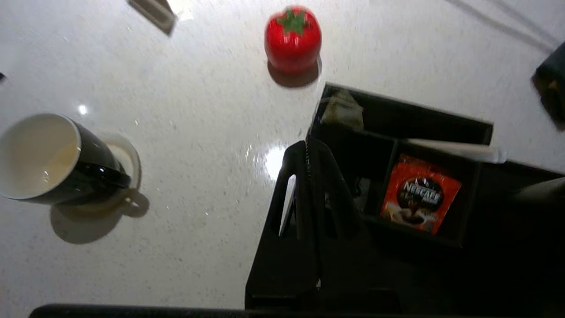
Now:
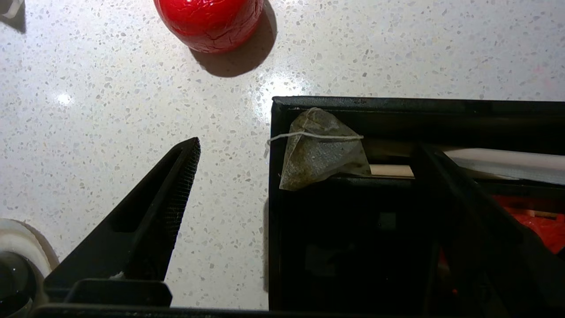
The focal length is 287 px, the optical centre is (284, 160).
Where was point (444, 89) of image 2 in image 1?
hidden
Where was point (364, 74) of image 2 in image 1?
hidden
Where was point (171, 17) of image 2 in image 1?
[274, 44]
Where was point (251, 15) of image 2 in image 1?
[312, 55]
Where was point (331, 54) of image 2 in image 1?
hidden
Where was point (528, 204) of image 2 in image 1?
[438, 166]
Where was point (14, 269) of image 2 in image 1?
[114, 167]
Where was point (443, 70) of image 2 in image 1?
hidden
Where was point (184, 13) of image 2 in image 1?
[282, 44]
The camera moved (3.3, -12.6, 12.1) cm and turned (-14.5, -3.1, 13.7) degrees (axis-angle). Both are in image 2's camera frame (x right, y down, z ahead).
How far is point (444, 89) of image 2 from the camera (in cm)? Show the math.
Match in image 1: hidden, so can't triangulate
Depth ≈ 21.4 cm
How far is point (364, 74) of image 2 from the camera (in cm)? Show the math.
Match in image 1: hidden, so can't triangulate
Depth ≈ 22.1 cm
